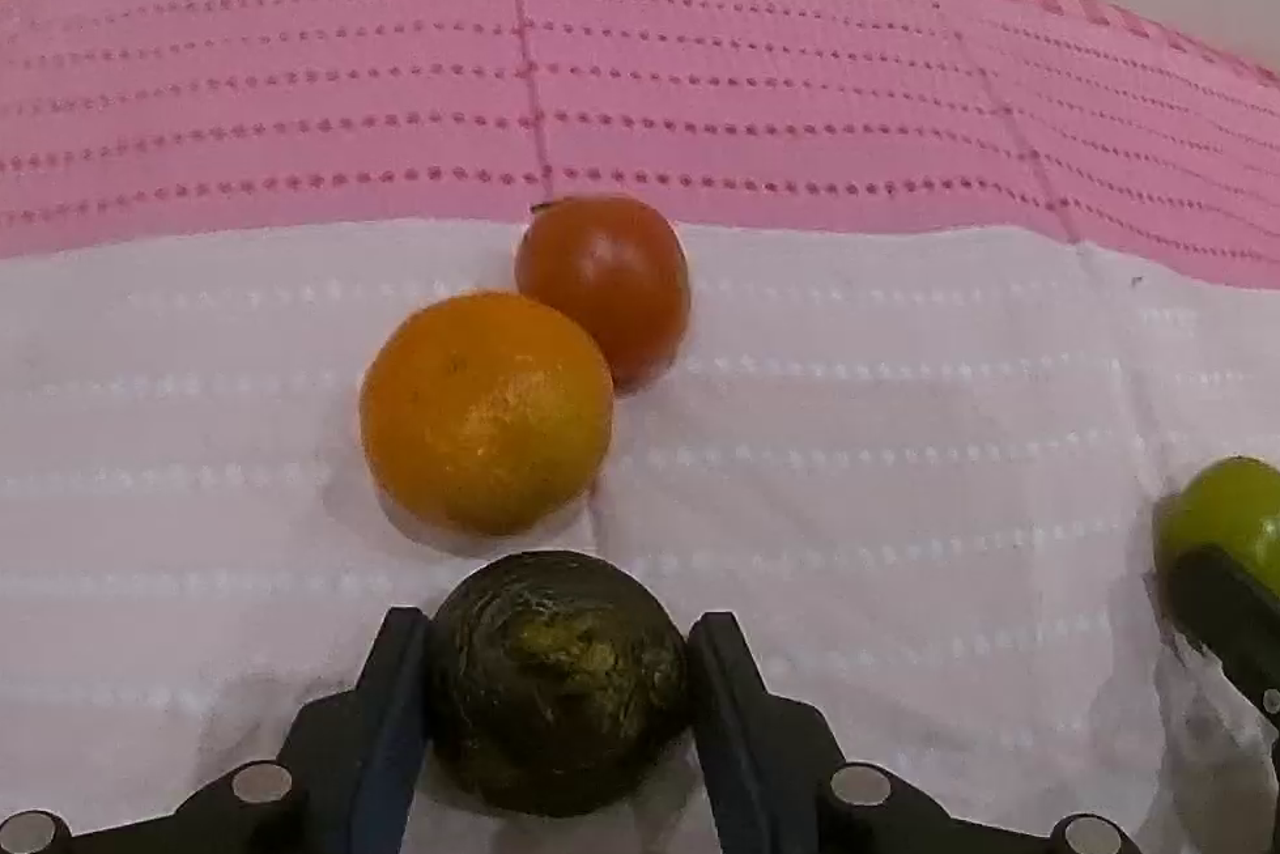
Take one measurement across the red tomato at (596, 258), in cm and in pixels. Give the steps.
True size ≈ 3.4 cm
Edge pixels: (544, 207), (680, 341)
Size in pixels = √((680 − 544)² + (341 − 207)²) = 191 px
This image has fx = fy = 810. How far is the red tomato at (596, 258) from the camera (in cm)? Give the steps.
Distance from the camera = focal length × true size / size in pixels = 810 × 3.4 / 191 = 14.4 cm
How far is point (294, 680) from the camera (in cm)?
12.1
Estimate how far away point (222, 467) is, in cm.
13.8
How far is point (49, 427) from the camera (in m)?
0.138
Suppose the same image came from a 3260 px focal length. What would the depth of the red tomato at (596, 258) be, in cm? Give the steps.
Distance from the camera = focal length × true size / size in pixels = 3260 × 3.4 / 191 = 58.0 cm
